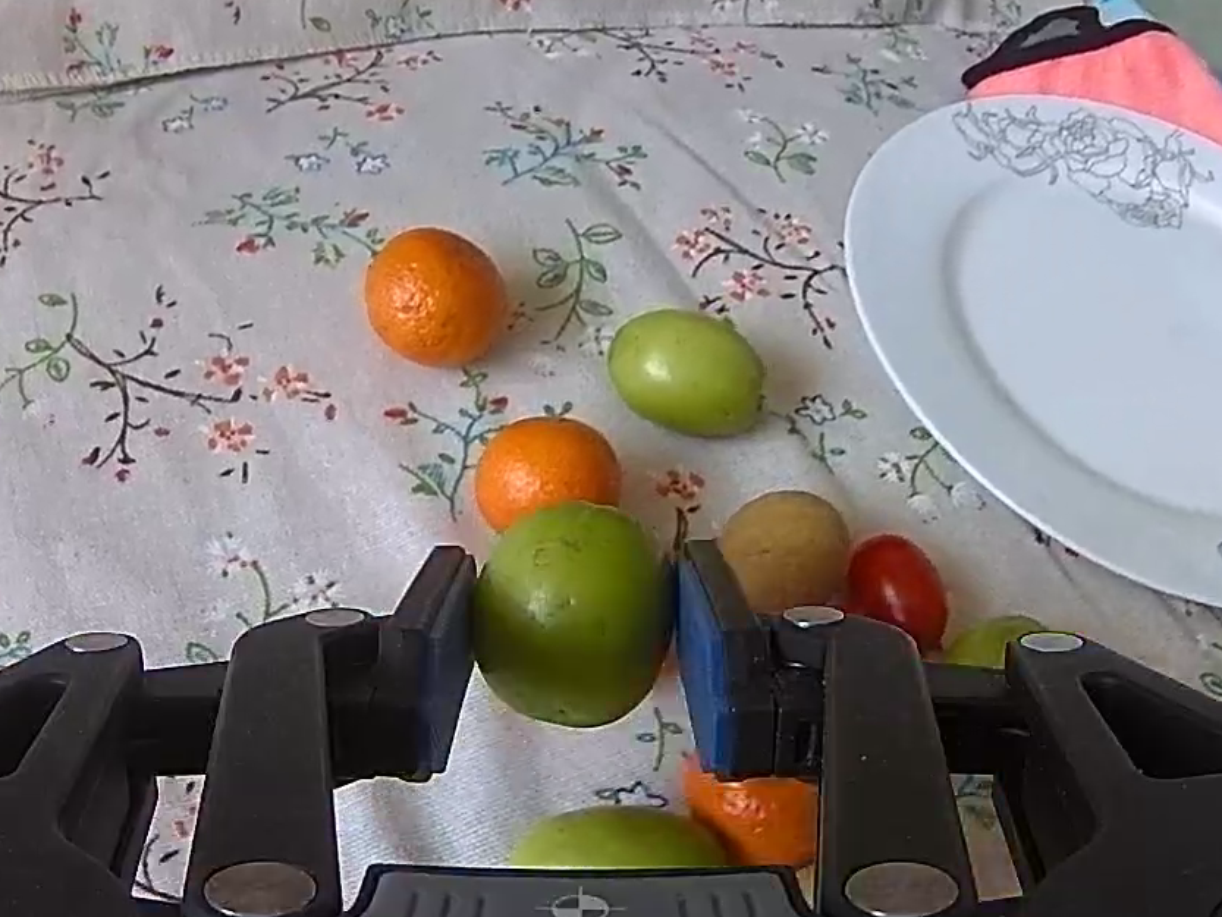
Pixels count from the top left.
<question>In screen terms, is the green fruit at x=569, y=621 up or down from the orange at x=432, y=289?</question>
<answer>Down</answer>
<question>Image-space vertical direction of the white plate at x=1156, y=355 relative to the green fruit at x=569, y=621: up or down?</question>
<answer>Up</answer>
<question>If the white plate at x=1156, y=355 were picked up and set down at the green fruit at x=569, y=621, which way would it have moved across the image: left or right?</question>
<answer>Left</answer>
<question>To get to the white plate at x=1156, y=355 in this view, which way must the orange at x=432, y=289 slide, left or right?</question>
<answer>Right</answer>
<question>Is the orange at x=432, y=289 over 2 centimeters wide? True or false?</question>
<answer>True</answer>
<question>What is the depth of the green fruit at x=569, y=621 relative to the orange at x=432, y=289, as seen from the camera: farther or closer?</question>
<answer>Closer</answer>
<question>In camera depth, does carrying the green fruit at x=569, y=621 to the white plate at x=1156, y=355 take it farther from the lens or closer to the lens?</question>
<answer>Farther</answer>
